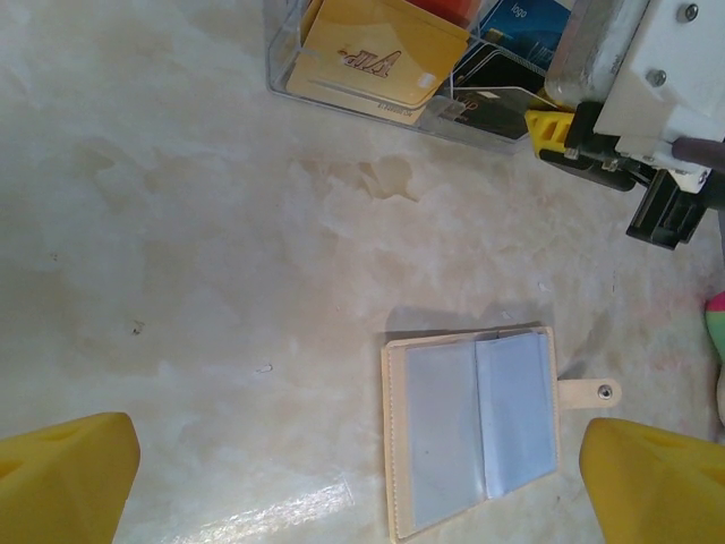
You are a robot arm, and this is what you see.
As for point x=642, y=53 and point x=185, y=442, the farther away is point x=185, y=442.
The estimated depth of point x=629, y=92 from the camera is 14 cm.
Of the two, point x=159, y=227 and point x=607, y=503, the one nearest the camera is point x=607, y=503.
